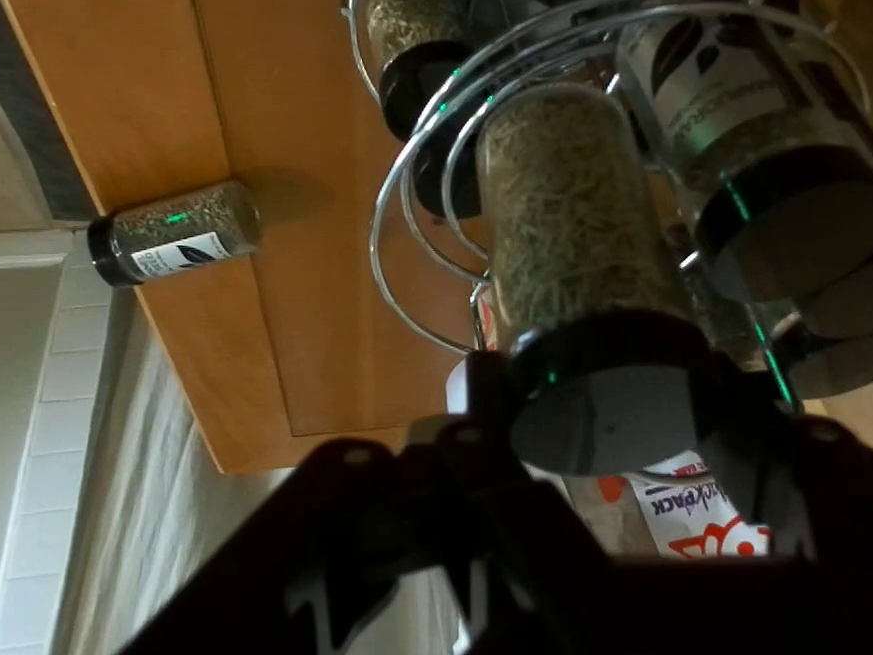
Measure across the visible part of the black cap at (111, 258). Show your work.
Physical size ≈ 4.3 cm
Opposite edges: (94, 220), (124, 287)
Size in pixels = √((124 - 94)² + (287 - 220)²) = 73 px
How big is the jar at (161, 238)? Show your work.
Physical size ≈ 9.8 cm
Opposite edges: (92, 258), (256, 211)
Size in pixels = √((256 - 92)² + (258 - 211)²) = 171 px
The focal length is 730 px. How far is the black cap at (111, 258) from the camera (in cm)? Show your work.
Distance = focal length · physical size / size in pixels = 730 · 4.3 / 73 = 43.0 cm
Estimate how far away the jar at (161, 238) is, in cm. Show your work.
Distance = focal length · physical size / size in pixels = 730 · 9.8 / 171 = 41.8 cm
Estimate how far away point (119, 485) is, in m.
1.25
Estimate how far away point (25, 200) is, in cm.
163.9
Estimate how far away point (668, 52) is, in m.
0.21
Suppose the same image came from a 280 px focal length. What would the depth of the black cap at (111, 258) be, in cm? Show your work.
Distance = focal length · physical size / size in pixels = 280 · 4.3 / 73 = 16.5 cm
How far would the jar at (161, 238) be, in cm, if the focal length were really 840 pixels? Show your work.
Distance = focal length · physical size / size in pixels = 840 · 9.8 / 171 = 48.1 cm
